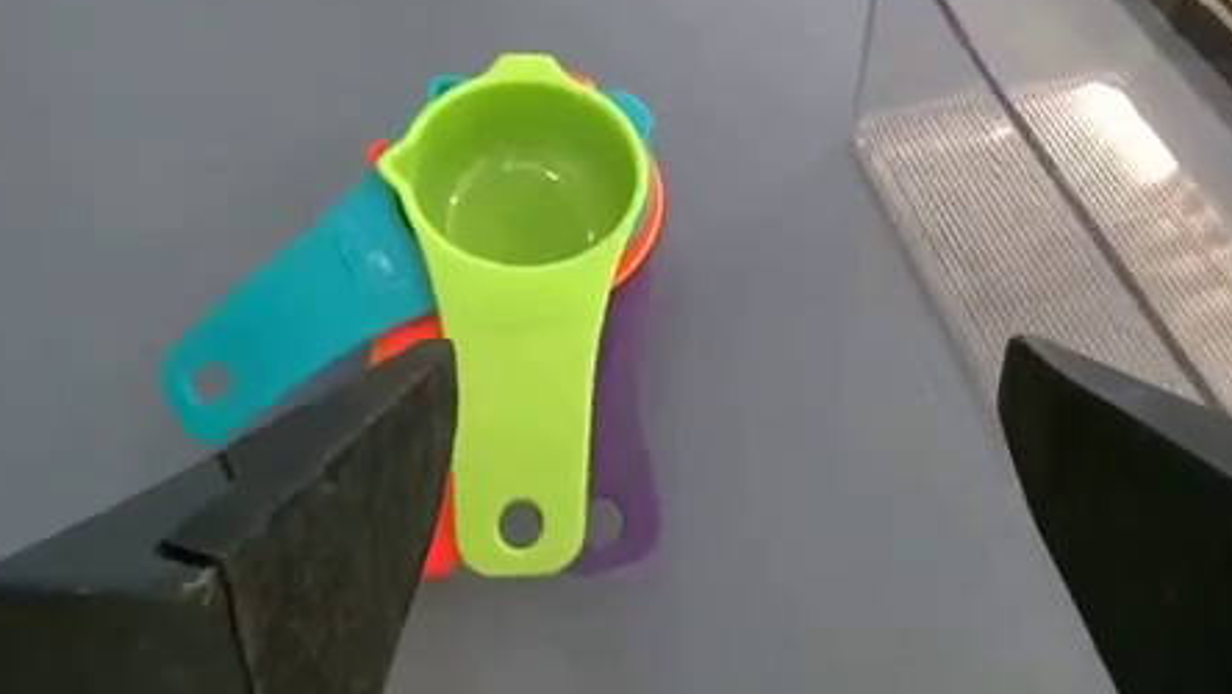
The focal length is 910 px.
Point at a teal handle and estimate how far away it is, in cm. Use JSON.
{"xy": [342, 290], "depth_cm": 22.6}
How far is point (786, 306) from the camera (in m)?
0.303
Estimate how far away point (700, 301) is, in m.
0.302
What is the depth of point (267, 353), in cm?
22.3
